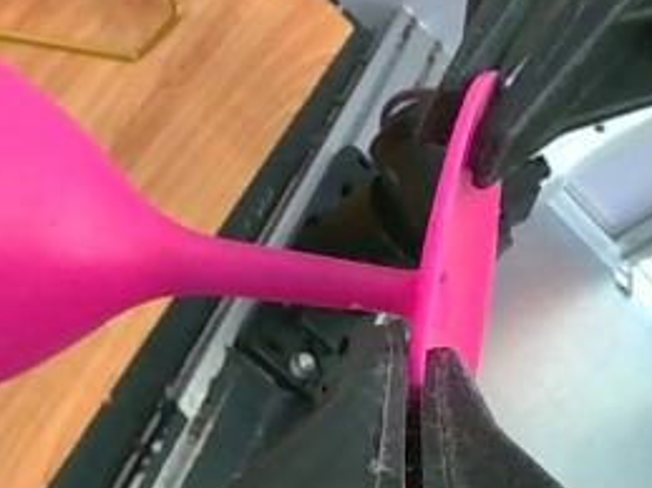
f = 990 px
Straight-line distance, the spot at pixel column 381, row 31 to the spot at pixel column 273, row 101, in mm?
About 201 mm, straight-line.

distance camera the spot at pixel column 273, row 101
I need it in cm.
Depth: 64.5 cm.

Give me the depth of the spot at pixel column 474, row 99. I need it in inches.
6.1 in.

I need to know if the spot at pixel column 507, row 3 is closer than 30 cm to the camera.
Yep.

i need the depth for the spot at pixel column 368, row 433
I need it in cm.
It's 10.2 cm away.

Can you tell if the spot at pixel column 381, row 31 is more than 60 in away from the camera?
Nope.

